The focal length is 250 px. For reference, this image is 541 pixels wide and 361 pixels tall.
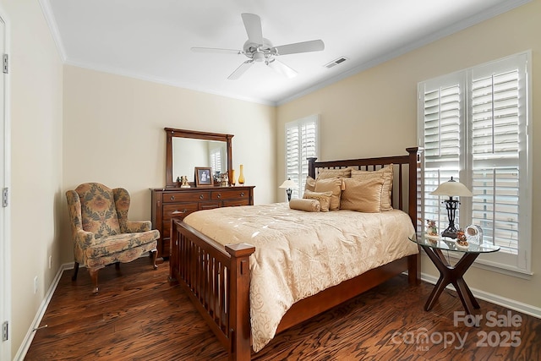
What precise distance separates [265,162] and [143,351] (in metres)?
3.93

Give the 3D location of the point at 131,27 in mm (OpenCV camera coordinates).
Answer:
(-1493, -1643, 2695)

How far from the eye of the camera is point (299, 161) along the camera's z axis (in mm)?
4832

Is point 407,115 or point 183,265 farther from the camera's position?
point 407,115

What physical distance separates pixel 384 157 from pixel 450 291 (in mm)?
1656

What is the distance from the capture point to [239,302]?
59.8 inches

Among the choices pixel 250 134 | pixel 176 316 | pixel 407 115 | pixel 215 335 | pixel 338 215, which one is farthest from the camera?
pixel 250 134

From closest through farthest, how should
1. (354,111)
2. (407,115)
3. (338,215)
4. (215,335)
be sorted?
(215,335)
(338,215)
(407,115)
(354,111)

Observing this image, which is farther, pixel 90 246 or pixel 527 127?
pixel 90 246

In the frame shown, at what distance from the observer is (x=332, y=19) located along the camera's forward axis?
2.61m

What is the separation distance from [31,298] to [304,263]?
7.03ft

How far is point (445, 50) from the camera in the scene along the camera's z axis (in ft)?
9.21

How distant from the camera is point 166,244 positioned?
146 inches

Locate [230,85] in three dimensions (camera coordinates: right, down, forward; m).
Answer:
(-0.70, -1.66, 4.39)

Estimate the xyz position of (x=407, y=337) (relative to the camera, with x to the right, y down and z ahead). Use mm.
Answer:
(1052, 1204, 1923)

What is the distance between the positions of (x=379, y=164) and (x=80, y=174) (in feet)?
13.4

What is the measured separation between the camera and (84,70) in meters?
3.50

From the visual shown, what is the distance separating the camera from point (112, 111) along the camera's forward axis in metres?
3.70

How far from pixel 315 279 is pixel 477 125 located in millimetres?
2260

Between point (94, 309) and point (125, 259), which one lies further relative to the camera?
point (125, 259)

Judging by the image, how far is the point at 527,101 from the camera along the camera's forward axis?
222 cm

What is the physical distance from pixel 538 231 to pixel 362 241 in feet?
5.00

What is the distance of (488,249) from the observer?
2045 millimetres
